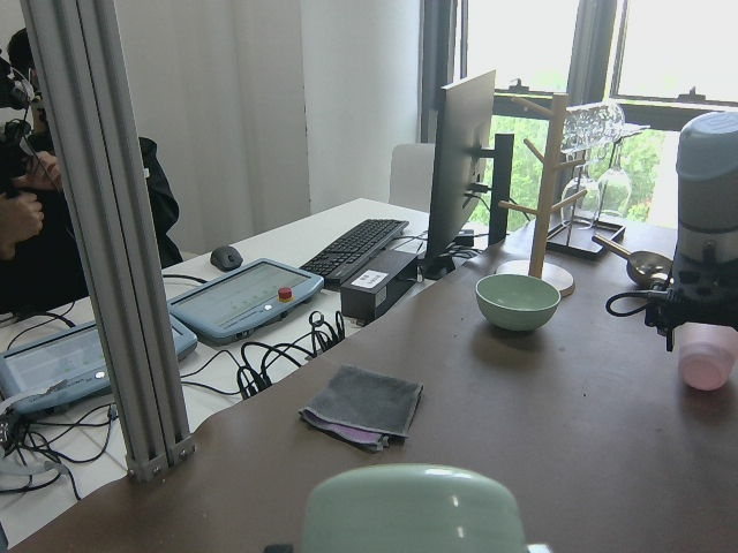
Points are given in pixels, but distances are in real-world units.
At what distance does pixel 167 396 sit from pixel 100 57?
0.333 meters

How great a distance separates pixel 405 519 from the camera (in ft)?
0.403

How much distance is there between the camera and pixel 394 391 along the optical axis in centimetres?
70.4

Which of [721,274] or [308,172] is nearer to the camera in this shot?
[721,274]

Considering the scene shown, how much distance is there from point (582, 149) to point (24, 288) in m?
1.201

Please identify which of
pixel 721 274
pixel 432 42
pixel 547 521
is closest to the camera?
pixel 547 521

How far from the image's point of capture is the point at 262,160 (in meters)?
2.573

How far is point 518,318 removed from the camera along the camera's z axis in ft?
2.695

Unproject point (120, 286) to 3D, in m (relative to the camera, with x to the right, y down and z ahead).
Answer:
(-0.231, 0.006, 0.498)

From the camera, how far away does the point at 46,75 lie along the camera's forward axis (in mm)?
418

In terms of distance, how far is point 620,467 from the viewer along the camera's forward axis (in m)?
0.593

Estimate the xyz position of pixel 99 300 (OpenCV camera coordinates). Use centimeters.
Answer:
(-24.7, 1.9, 49.2)

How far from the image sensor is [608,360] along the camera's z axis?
2.589 ft

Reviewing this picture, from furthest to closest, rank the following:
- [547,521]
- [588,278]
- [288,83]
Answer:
[288,83]
[588,278]
[547,521]

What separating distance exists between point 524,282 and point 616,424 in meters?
0.310

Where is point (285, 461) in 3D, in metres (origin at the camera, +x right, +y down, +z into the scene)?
(-0.095, 0.204, 0.603)

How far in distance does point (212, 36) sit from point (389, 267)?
67.27 inches

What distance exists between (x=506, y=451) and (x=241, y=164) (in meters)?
2.260

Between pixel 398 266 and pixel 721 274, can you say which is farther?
pixel 398 266

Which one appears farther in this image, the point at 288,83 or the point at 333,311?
the point at 288,83

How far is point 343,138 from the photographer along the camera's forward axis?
2.598 meters

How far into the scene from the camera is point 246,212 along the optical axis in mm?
2701

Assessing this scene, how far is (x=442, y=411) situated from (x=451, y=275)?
0.421m
